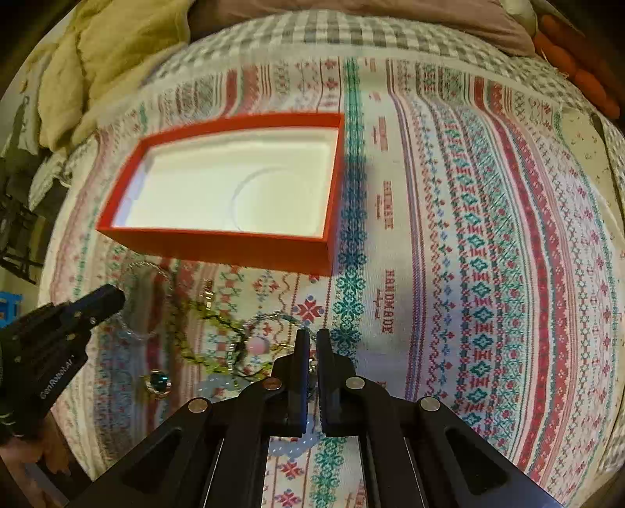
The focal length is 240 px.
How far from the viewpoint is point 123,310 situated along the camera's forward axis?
18.9cm

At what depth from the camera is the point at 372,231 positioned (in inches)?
7.13

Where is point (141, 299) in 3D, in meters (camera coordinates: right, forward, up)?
(-0.166, 0.190, -0.024)

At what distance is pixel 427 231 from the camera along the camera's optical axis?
0.574 ft

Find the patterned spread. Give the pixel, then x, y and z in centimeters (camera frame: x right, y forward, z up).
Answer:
(488, 254), at (14.6, 16.3, 1.7)

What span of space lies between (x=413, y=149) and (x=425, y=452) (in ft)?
0.774

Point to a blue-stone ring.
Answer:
(158, 381)

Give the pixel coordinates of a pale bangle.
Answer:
(219, 384)

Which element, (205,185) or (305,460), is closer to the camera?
(305,460)

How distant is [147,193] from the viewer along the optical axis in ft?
0.621

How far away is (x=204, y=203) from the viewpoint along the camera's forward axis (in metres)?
0.180

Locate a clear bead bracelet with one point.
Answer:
[136,332]

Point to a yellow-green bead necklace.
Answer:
(203, 312)

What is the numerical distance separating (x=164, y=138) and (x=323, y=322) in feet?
0.796

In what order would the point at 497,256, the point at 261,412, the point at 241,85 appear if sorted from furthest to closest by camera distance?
the point at 241,85 > the point at 497,256 > the point at 261,412

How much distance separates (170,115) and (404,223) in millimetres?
382

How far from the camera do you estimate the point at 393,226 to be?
0.180 m

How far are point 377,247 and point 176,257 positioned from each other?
0.171 metres

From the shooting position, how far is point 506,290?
0.502ft

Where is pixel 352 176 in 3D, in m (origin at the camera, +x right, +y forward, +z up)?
(0.034, 0.197, 0.085)

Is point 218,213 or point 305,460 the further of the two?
point 218,213

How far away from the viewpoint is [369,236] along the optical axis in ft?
0.591
